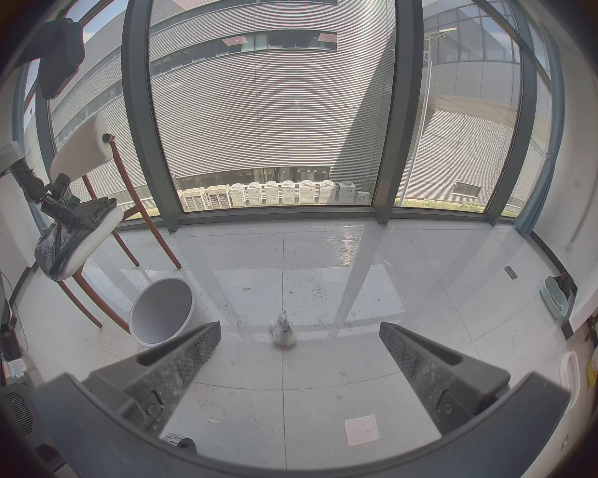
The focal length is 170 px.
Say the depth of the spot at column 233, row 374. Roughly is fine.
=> 44 centimeters
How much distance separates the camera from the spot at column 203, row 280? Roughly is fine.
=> 72 centimeters
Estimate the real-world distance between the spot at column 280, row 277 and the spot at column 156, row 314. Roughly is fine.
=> 51 centimeters
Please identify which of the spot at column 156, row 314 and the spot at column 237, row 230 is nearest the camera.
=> The spot at column 156, row 314
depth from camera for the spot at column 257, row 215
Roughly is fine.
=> 107 centimeters
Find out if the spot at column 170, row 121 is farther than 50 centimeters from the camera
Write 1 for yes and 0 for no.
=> 1
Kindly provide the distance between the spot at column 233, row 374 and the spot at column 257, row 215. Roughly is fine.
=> 87 centimeters
